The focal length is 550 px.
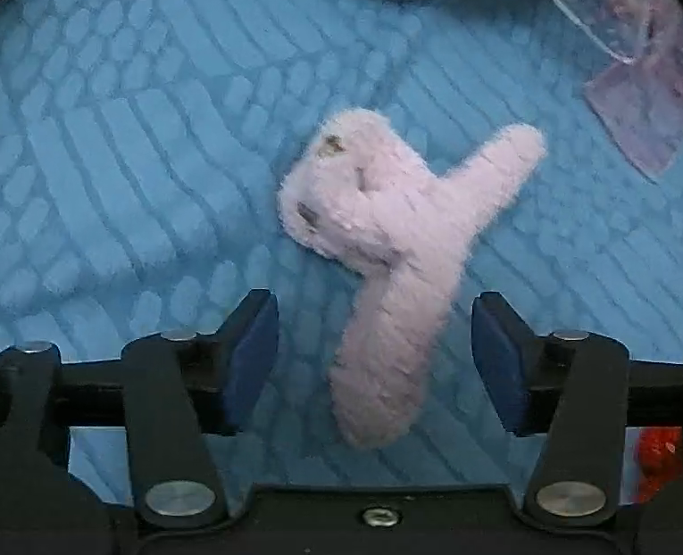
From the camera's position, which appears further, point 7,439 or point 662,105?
point 662,105

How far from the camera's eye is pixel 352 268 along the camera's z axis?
6.06 inches

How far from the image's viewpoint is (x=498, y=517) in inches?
2.34

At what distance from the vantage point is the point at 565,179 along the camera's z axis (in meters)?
0.185

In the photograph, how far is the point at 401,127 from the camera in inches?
6.78

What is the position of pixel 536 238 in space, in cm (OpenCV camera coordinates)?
(6.3, -1.1, 17.5)

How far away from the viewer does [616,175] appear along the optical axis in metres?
0.193

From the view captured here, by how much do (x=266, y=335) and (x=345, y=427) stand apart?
0.038 metres

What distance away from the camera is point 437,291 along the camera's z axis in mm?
149

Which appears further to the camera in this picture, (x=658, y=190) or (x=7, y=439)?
(x=658, y=190)

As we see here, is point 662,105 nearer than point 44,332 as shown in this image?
No

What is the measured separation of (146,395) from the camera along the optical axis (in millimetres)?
83

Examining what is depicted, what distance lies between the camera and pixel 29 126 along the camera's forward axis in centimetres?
13.8

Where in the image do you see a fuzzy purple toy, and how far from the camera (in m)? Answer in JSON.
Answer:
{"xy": [396, 269], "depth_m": 0.148}

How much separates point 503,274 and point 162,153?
0.106 m

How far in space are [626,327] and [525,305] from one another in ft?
0.139

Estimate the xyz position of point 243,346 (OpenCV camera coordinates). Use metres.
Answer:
(-0.019, 0.013, 0.106)

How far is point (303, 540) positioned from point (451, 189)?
0.390 ft
